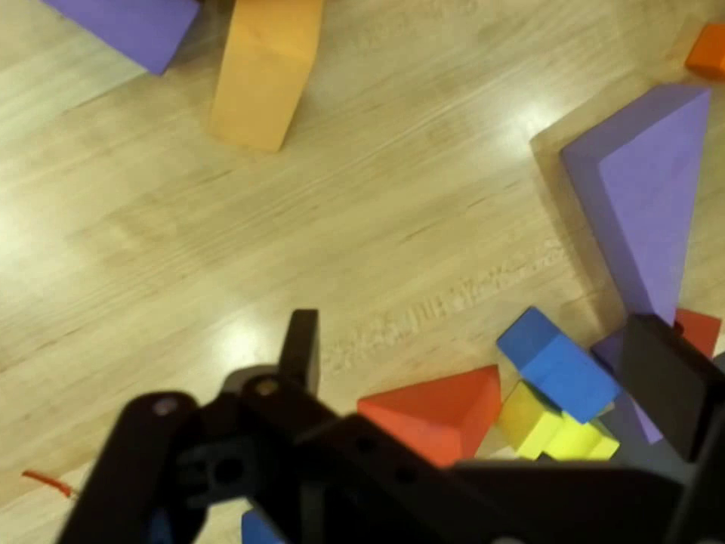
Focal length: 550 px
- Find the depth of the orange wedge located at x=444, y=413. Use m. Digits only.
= 0.351
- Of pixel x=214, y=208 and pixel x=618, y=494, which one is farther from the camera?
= pixel x=214, y=208
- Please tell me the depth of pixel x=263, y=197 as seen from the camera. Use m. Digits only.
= 0.306
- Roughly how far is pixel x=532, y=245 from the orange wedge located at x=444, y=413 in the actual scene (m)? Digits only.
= 0.122
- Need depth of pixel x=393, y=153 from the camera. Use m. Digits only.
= 0.312
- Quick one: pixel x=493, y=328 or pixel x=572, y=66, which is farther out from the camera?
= pixel x=493, y=328
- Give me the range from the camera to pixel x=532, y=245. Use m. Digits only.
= 0.356
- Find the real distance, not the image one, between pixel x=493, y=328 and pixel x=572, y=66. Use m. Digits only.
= 0.170
